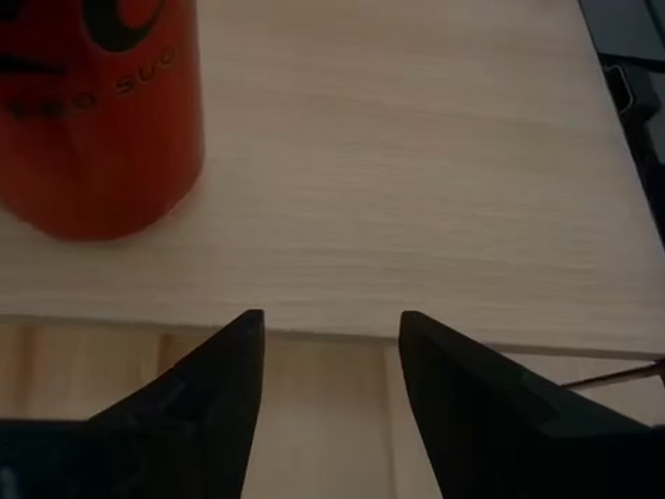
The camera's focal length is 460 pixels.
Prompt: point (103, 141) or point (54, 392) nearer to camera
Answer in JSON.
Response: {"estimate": "point (103, 141)"}

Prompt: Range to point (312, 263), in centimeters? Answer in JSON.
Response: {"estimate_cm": 14.8}

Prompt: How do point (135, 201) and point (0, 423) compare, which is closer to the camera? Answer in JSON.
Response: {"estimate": "point (0, 423)"}

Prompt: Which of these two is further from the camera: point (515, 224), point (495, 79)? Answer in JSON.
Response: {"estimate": "point (495, 79)"}

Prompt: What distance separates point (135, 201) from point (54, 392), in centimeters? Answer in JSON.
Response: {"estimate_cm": 17.9}

